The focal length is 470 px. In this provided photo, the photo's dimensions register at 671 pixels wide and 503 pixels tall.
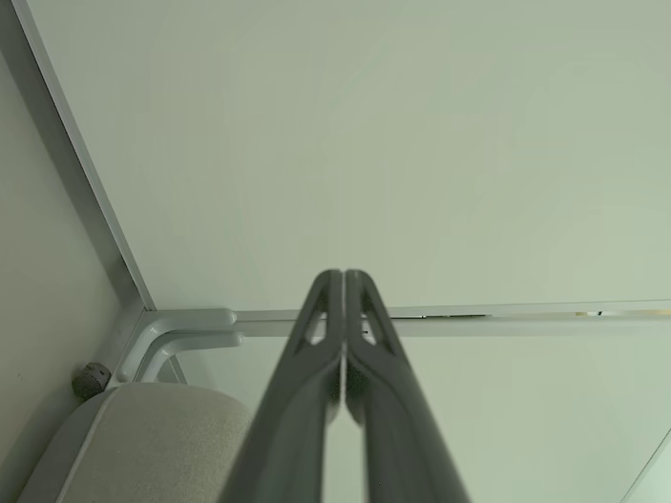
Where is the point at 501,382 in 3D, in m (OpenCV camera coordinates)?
(0.354, 0.278, 0.992)

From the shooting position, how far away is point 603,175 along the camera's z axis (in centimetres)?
70.9

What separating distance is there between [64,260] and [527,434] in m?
1.053

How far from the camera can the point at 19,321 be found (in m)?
0.662

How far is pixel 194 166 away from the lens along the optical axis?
728 millimetres

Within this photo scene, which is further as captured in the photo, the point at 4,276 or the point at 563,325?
the point at 563,325

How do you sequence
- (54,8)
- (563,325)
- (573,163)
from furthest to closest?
(563,325)
(573,163)
(54,8)

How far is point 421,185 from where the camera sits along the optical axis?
73.6 cm

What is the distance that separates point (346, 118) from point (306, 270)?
29.0 centimetres

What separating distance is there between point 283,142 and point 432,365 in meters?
0.551

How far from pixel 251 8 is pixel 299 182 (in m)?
0.254

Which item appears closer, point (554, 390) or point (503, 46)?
point (503, 46)

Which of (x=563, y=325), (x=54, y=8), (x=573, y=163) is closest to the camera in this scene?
(x=54, y=8)

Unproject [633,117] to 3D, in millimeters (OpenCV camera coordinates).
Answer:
(415, -186, 651)

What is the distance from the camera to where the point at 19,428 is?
64.7 cm

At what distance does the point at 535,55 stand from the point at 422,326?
505 mm

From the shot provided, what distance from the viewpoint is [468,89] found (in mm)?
644

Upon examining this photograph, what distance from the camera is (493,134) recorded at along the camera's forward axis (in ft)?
2.231

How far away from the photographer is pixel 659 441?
109.8 centimetres

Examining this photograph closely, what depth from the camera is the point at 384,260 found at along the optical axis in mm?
829

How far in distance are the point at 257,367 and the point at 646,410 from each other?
87.0cm

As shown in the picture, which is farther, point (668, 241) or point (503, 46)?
point (668, 241)

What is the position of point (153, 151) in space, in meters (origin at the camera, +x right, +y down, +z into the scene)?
(-0.278, -0.154, 0.714)
